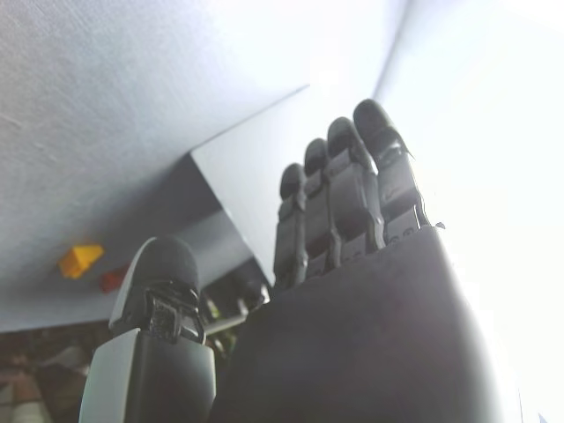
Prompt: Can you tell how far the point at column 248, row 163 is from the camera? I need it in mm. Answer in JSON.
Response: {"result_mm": 274}

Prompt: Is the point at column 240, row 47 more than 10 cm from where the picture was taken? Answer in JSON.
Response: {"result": true}

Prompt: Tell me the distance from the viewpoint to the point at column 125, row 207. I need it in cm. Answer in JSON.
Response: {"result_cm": 30}

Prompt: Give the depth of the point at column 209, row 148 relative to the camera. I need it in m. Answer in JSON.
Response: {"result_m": 0.28}

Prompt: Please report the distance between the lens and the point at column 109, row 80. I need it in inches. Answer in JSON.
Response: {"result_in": 7}

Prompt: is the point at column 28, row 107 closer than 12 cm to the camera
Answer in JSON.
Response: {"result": false}

